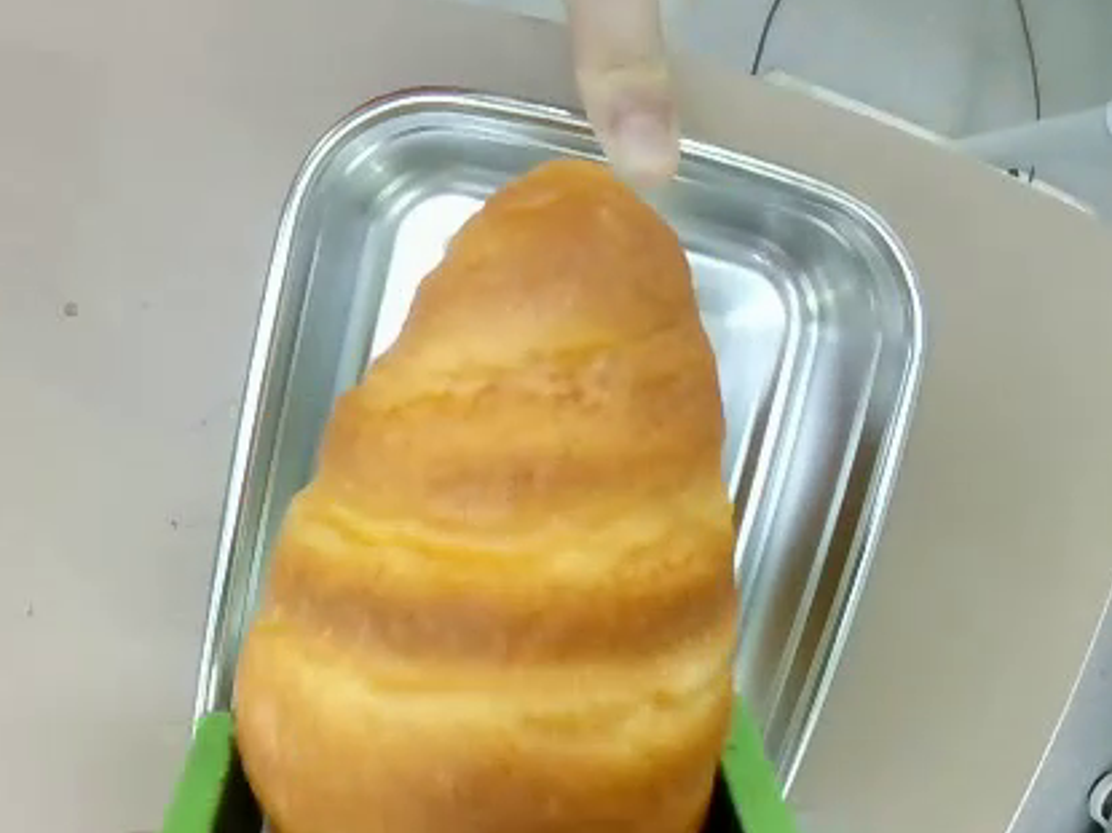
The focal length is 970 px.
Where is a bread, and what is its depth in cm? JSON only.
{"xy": [489, 625], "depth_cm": 9.6}
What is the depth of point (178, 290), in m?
0.23
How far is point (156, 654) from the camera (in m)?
0.25
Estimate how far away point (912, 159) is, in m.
0.21
